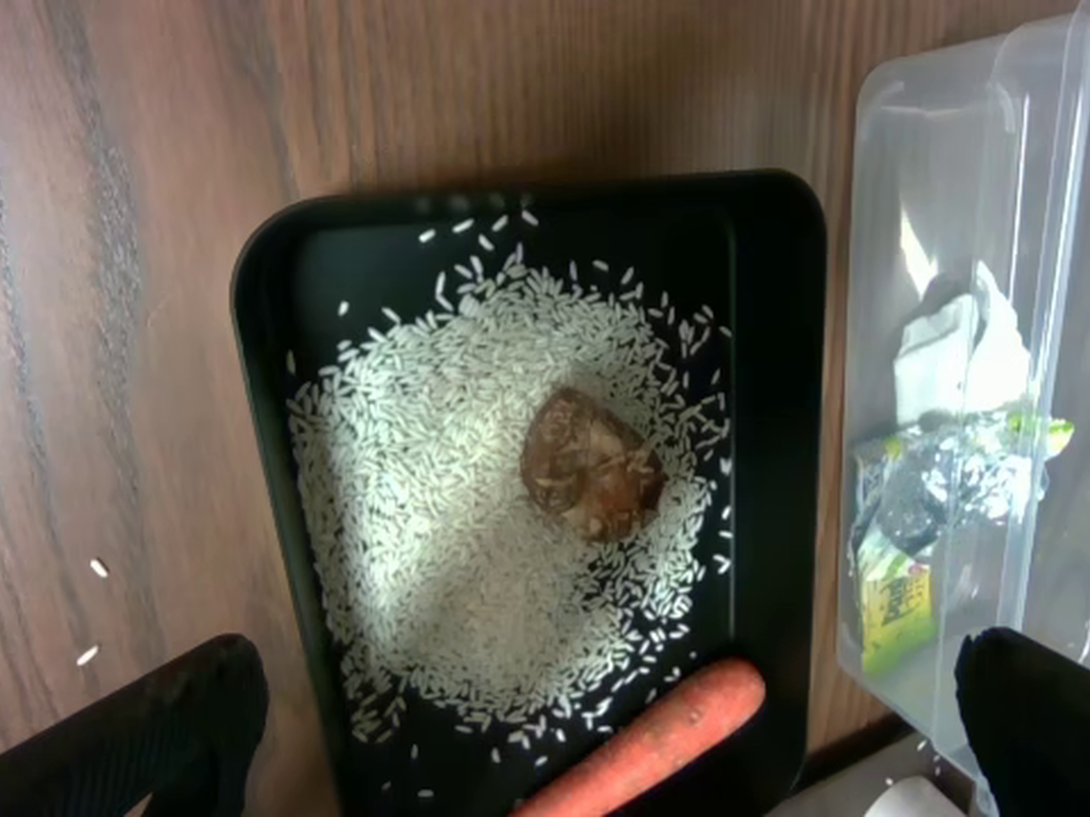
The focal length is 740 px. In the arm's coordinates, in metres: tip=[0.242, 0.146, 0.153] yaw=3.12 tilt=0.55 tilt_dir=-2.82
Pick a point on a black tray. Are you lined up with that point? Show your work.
Black tray: at (255, 341)
Spot straight below the gripper: (351, 393)
Gap right in the picture ~ -0.026 m
Gap up in the picture ~ 0.019 m
Picture right, in the arm's axes = (cos(yaw), sin(yaw)) = (cos(3.12), sin(3.12)) = (-1.000, 0.022)
Picture up, in the arm's axes = (-sin(yaw), cos(yaw)) = (-0.022, -1.000)
Move = gap right * picture right + gap up * picture up = -0.026 * (-1.000, 0.022) + 0.019 * (-0.022, -1.000) = (0.026, -0.020) m
Target = tip + move = (0.242, 0.146) + (0.026, -0.020) = (0.268, 0.126) m
Length of the move = sqrt(0.026**2 + (-0.020)**2) = 0.033 m
Lined up (within 0.02 m)? 0.033 >= 0.02, so no
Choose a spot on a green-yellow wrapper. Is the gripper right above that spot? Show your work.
Green-yellow wrapper: at (898, 595)
Spot straight below the gripper: (351, 393)
Gap right in the picture ~ 0.246 m
Gap up in the picture ~ -0.128 m
Picture right, in the arm's axes = (cos(yaw), sin(yaw)) = (cos(3.12), sin(3.12)) = (-1.000, 0.022)
Picture up, in the arm's axes = (-sin(yaw), cos(yaw)) = (-0.022, -1.000)
Move = gap right * picture right + gap up * picture up = 0.246 * (-1.000, 0.022) + (-0.128) * (-0.022, -1.000) = (-0.243, 0.133) m
Target = tip + move = (0.242, 0.146) + (-0.243, 0.133) = (-0.001, 0.279) m
Length of the move = sqrt((-0.243)**2 + 0.133**2) = 0.277 m
Lined up (within 0.02 m)? 0.277 >= 0.02, so no
